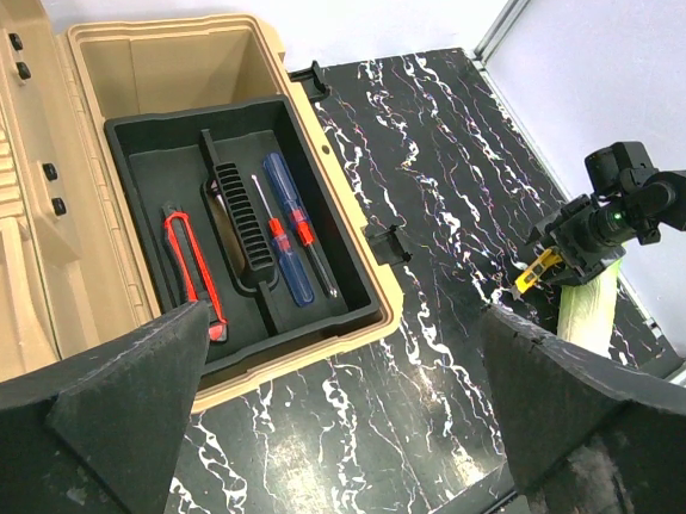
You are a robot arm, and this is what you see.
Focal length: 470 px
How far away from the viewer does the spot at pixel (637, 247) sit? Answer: 85.8 centimeters from the camera.
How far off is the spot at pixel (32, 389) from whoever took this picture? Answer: Estimated at 7.8 centimeters.
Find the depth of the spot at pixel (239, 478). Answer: About 53.7 centimeters from the camera.
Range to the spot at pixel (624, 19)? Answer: Roughly 75.2 centimeters.
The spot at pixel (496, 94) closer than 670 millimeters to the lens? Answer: No.
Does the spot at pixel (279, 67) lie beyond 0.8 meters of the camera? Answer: No.
